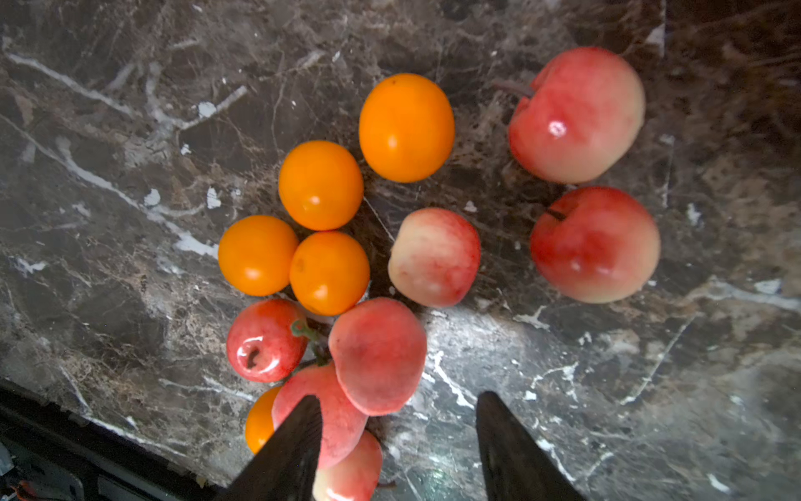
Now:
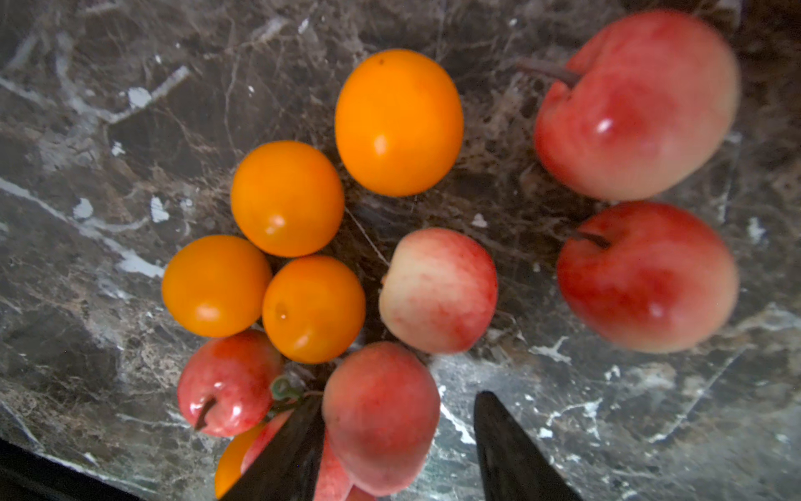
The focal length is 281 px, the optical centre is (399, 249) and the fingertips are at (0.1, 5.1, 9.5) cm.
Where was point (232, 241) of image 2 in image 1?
[272, 219]
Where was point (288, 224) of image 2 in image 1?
[321, 202]
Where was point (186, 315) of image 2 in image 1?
[237, 275]
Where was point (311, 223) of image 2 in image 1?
[338, 203]
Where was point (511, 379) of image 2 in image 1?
[499, 344]
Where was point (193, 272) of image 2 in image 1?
[243, 240]
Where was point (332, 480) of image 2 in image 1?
[344, 414]
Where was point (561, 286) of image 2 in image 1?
[532, 254]
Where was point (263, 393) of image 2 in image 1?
[295, 346]
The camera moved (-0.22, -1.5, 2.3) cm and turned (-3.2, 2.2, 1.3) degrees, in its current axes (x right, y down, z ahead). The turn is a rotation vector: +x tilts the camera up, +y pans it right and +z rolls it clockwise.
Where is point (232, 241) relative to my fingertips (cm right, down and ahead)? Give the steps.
Same point in image 1: (272, 219)
Lens distortion: small, but non-square pixels can throw off triangulation
Depth ~ 9.7 cm
Right of the camera = (x - centre x) * depth / focal length = (232 - 399) * 9.7 / 281 = -5.8 cm
Down from the camera = (y - centre y) * depth / focal length = (241 - 249) * 9.7 / 281 = -0.3 cm
Offset = (right, down, depth) - fingertips = (-5.8, -0.3, 9.7) - (0.1, 5.1, 9.5) = (-5.9, -5.4, 0.2) cm
Between the fingers? no
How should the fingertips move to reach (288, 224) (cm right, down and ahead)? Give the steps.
Same point in image 1: (321, 202)
Lens distortion: small
Corrected for the turn = (321, 202) rotated by (3.2, -2.2, -1.3) degrees = (307, 187)
Shift in y = 187 - 224 = -37 px
Pixels from centre = 187 - 249 = -62 px
Depth = (focal length * move down - pixels from centre * move ahead) / shift = (281 * (-1.5) - (-62) * 2.3) / (-37) = (-421.5 - (-142.6)) / (-37) = -278.9 / (-37) = 7.5 cm
Right of the camera = (x - centre x) * depth / focal length = (288 - 399) * 7.5 / 281 = -3.0 cm
Down from the camera = (y - centre y) * depth / focal length = (224 - 249) * 7.5 / 281 = -0.7 cm
Offset = (right, down, depth) - fingertips = (-3.0, -0.7, 7.5) - (0.1, 5.1, 9.5) = (-3.1, -5.8, -2.0) cm
Between the fingers? no
